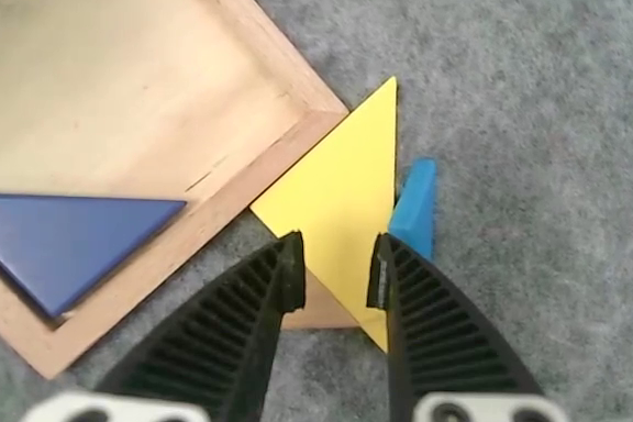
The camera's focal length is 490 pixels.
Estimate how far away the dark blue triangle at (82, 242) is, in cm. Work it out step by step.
Physical size ≈ 3.1 cm
Edges: (80, 303), (84, 197)
Size in the image = √((84 − 80)² + (303 − 197)²) = 106 px
Distance = focal length × physical size ÷ size in the image = 490 × 3.1 ÷ 106 = 14.3 cm
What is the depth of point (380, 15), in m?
0.189
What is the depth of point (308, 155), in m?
0.168
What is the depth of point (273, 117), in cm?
17.1
